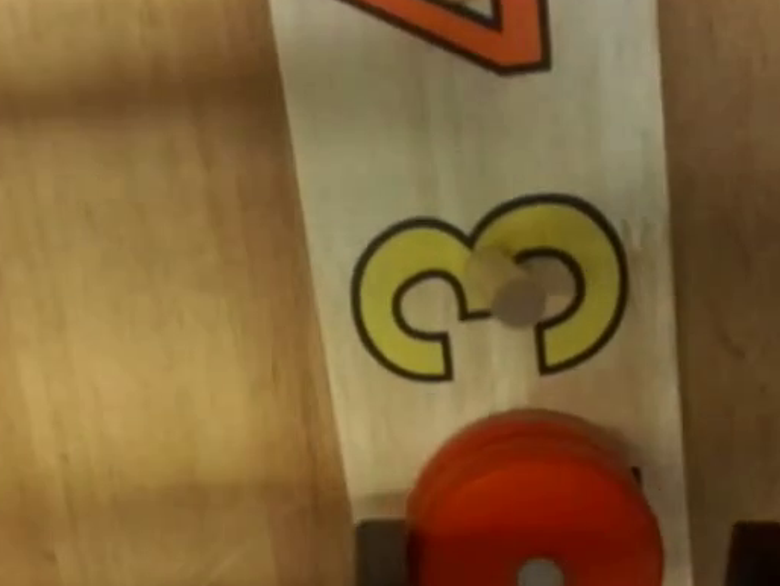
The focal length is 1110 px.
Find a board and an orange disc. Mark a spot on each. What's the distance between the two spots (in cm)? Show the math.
Board: pixel (471, 105), depth ≈ 16.9 cm
Orange disc: pixel (531, 526), depth ≈ 16.0 cm
Gap across the image ≈ 6.4 cm
Depth gap = 16.9 - 16.0 = 0.9 cm
Distance = sqrt(gap across the image^2 + depth gap^2) = sqrt(6.4^2 + 0.9^2) = 6.5 cm
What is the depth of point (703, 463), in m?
0.189
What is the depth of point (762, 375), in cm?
18.4
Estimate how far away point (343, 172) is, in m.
0.173
